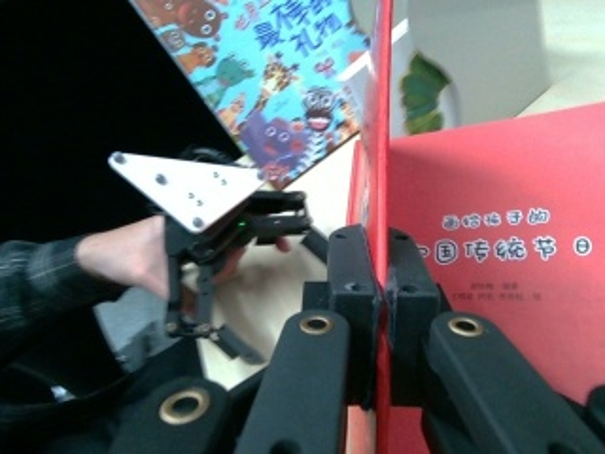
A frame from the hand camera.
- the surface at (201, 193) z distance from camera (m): 0.259
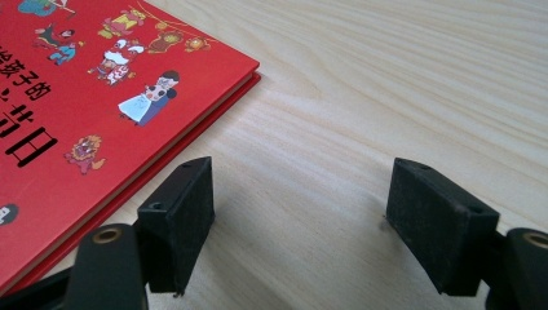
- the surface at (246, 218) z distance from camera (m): 0.104
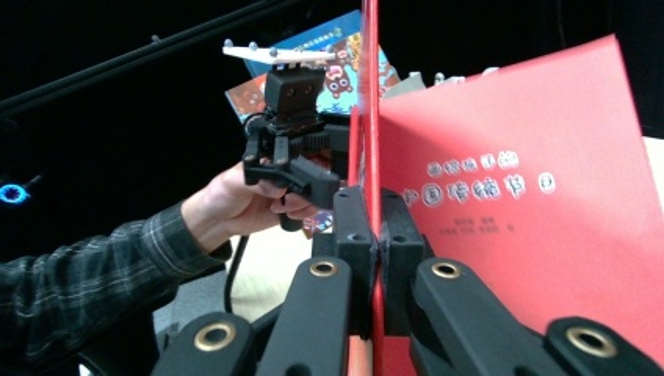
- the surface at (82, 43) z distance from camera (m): 0.989
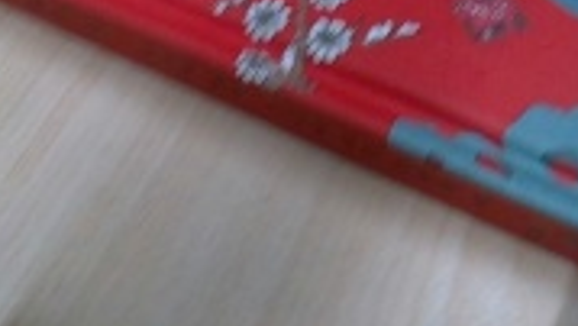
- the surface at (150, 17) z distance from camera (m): 0.112
